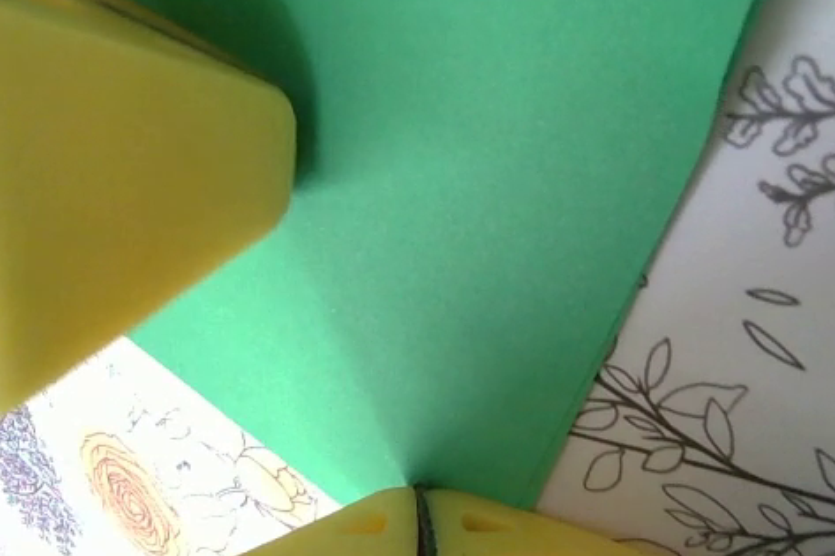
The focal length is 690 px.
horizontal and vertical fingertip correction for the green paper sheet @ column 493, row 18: right by 0.5 cm, then up by 6.5 cm
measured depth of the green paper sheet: 6.1 cm
